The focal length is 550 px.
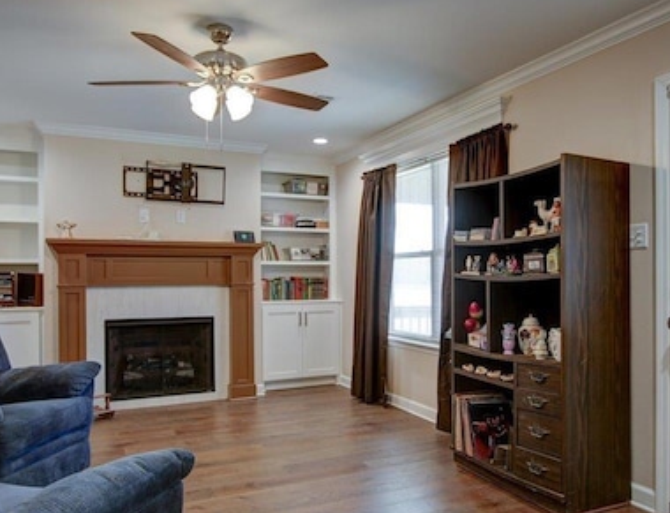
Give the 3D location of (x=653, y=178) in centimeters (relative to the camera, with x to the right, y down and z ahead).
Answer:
(157, -38, 264)

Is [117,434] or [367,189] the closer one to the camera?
[117,434]

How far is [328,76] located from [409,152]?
1293mm

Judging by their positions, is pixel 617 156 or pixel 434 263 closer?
pixel 617 156

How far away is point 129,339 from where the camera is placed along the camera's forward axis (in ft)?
16.8

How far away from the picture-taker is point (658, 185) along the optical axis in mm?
2609

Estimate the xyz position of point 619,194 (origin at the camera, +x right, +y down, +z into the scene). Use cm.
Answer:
(147, -31, 275)

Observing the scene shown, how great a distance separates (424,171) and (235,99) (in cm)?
219

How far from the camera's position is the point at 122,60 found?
11.5 feet

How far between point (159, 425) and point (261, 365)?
1.37 m

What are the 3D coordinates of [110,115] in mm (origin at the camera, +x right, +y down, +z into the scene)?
(-1813, -1133, 4653)

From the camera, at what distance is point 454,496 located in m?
2.81

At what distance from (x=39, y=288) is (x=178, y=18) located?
117 inches

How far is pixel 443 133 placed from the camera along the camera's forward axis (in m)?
4.32

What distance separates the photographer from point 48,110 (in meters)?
4.53

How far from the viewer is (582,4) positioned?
2.66 m

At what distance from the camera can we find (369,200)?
16.9 feet

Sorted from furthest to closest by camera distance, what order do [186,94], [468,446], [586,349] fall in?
[186,94], [468,446], [586,349]

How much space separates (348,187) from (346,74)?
229cm

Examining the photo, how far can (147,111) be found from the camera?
14.8ft

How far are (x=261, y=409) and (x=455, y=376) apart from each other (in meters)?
2.05

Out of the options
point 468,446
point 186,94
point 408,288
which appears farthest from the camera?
point 408,288

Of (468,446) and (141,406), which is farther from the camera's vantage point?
(141,406)
